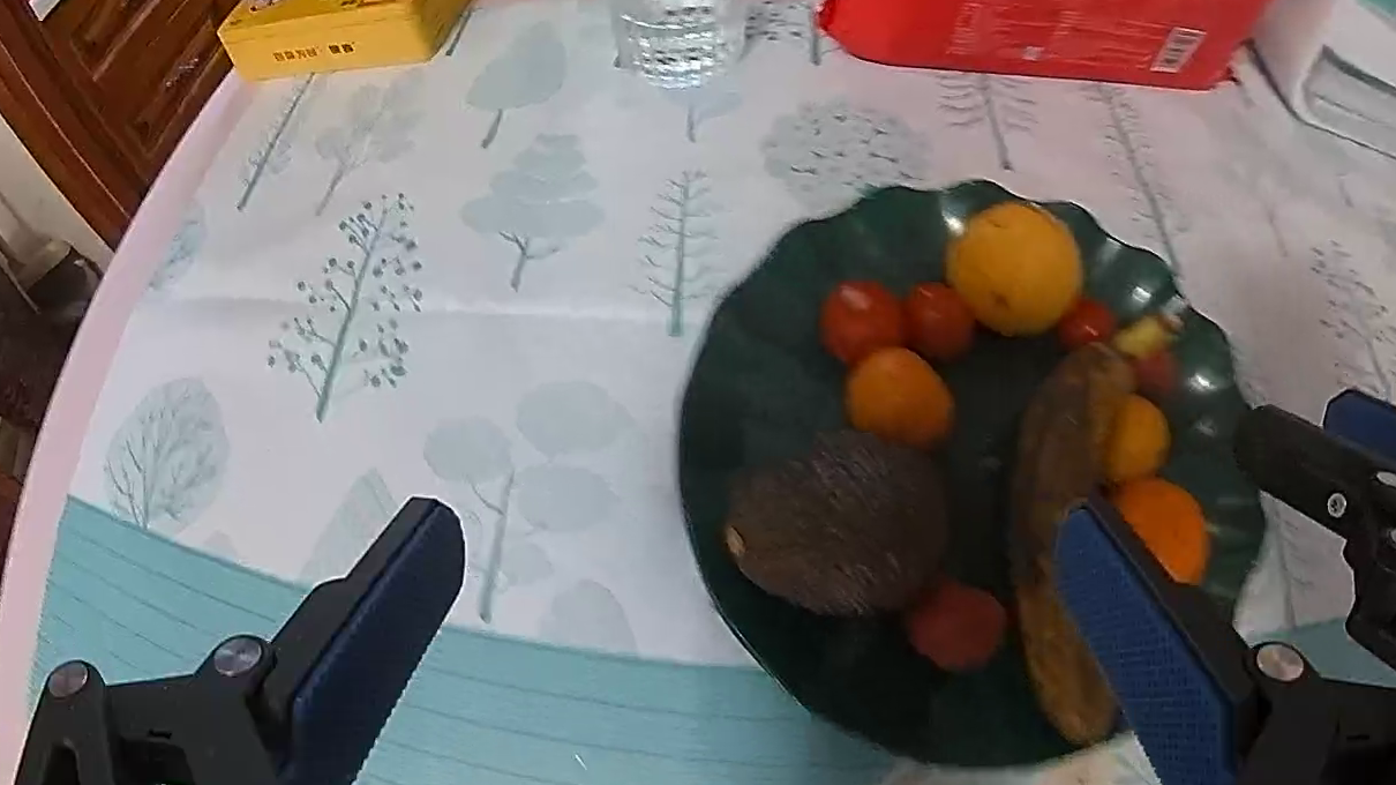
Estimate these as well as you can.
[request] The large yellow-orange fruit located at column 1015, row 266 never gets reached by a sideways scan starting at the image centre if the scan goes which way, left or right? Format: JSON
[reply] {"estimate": "left"}
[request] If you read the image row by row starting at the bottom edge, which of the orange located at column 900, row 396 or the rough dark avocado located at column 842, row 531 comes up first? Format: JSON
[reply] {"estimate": "the rough dark avocado"}
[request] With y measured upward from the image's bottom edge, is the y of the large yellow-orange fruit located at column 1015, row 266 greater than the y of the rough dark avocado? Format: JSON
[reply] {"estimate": "yes"}
